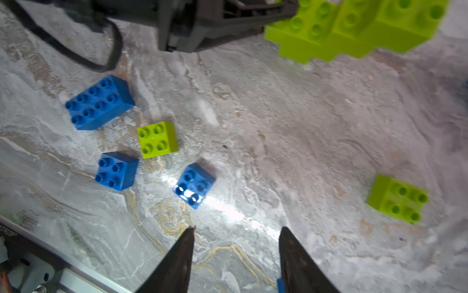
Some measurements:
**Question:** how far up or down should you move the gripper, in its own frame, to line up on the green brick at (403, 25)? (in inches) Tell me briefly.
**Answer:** Move the gripper 4.0 inches up.

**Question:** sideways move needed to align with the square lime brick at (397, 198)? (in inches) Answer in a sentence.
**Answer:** The horizontal offset in the image from the tool tip to the square lime brick at (397, 198) is 5.7 inches right.

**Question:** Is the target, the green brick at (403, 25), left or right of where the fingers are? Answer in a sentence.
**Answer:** In this image, the green brick at (403, 25) sits on the gripper's right.

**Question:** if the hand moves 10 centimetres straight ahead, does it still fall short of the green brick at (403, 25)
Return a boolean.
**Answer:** False

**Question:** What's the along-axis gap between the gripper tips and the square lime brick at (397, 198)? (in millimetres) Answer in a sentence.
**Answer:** The fingertips would come level with the square lime brick at (397, 198) after a forward move of 49 millimetres.

